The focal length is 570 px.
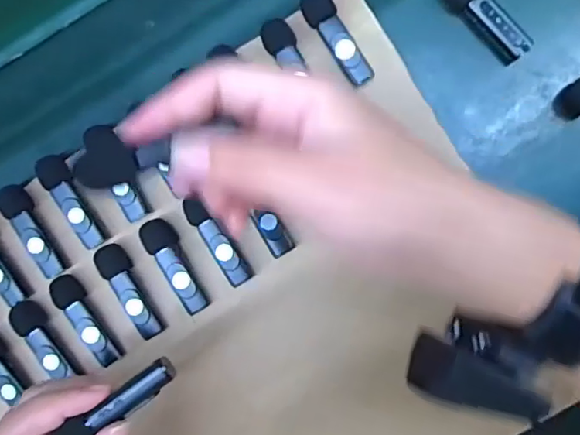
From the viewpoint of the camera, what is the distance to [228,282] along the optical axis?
359 mm

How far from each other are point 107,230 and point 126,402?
0.420 feet

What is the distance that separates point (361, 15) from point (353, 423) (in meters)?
0.26

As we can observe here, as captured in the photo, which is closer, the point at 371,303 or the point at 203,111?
the point at 203,111

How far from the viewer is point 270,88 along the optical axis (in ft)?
0.71

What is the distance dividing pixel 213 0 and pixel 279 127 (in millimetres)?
185

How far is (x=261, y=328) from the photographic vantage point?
1.199 feet

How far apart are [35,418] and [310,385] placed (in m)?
0.17

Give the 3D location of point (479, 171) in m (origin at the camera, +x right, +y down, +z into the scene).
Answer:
(0.118, -0.029, 0.352)

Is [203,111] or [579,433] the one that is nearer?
[203,111]

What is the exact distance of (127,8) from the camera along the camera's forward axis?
0.38 meters

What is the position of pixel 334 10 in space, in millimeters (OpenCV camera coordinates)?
(28, -128, 350)

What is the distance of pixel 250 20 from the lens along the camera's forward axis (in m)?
0.37

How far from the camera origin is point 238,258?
1.161 ft

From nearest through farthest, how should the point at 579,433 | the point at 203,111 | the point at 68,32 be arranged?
1. the point at 203,111
2. the point at 579,433
3. the point at 68,32

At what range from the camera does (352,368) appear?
1.191 feet

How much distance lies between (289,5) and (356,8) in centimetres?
4.4

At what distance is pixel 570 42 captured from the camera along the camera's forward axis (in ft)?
1.15

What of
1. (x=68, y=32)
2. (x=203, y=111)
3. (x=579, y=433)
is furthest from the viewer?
(x=68, y=32)

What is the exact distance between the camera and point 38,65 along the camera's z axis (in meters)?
0.38

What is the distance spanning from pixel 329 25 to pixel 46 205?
0.21m

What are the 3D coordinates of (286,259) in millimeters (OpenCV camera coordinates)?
(-2, 27, 360)
